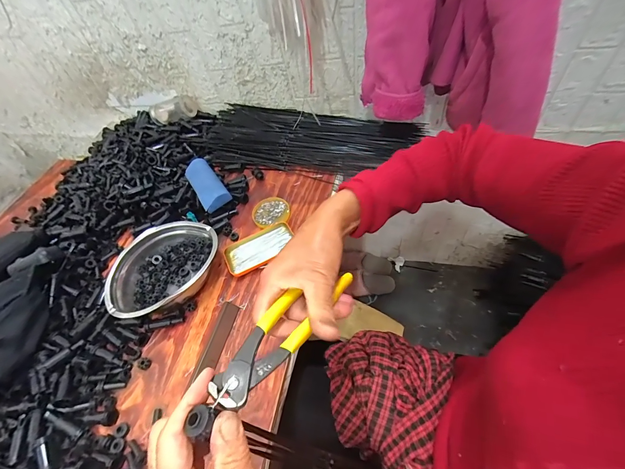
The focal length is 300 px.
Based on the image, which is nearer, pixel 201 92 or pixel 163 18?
pixel 163 18

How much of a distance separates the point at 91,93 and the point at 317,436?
1275mm

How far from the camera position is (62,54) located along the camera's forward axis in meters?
0.952

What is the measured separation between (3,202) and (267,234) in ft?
6.037

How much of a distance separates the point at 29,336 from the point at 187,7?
0.800 meters

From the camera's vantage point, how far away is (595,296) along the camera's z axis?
0.669 ft

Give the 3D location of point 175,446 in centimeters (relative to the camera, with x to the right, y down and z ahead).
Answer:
(-8.7, 13.6, 19.1)

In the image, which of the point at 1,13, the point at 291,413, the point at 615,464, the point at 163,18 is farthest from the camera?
the point at 1,13

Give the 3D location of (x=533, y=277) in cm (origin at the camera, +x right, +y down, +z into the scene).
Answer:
(76.6, 14.9, 103.4)

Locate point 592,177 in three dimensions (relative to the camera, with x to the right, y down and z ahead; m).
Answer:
(0.206, -0.042, 0.220)

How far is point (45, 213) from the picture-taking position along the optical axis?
0.781 metres

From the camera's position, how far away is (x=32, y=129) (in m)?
1.304

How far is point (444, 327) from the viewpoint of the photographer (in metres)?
1.240

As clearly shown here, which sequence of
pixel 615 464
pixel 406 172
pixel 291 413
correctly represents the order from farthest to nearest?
pixel 291 413
pixel 406 172
pixel 615 464

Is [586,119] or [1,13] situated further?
[1,13]

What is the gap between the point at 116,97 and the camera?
1038 millimetres

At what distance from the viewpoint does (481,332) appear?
47.23 inches

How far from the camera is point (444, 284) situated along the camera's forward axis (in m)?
1.374

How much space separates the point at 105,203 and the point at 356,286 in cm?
98.6

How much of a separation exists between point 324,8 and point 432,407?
807 mm

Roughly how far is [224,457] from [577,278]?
0.940 feet

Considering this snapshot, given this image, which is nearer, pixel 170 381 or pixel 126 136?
pixel 170 381

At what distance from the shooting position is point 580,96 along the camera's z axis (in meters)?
0.752
